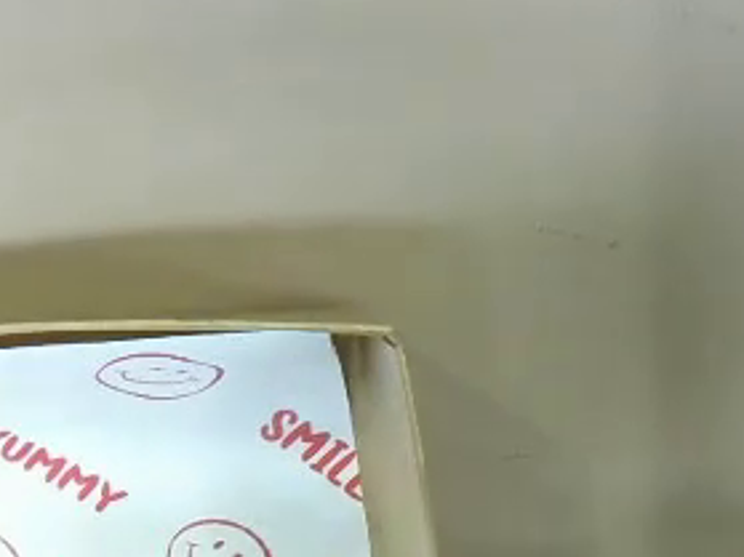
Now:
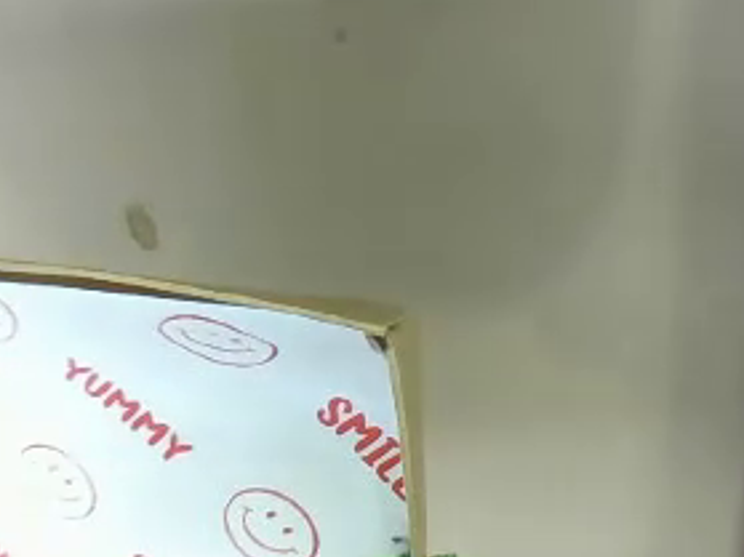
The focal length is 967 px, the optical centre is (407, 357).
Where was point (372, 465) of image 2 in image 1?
moved
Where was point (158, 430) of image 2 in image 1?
moved
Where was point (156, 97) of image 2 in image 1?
out of view
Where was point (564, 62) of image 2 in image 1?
out of view
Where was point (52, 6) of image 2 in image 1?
out of view
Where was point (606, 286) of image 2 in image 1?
out of view
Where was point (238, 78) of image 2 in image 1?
out of view
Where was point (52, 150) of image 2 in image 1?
out of view
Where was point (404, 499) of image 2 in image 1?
moved
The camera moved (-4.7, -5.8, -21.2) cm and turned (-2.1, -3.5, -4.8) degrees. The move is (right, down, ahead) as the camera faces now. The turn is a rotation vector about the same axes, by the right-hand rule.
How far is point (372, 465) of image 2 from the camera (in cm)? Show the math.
Match in image 1: it moved, so can't triangulate
Depth by eye ≈ 15.2 cm
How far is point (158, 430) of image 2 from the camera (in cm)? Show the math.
Match in image 1: it moved, so can't triangulate
Depth by eye ≈ 15.6 cm
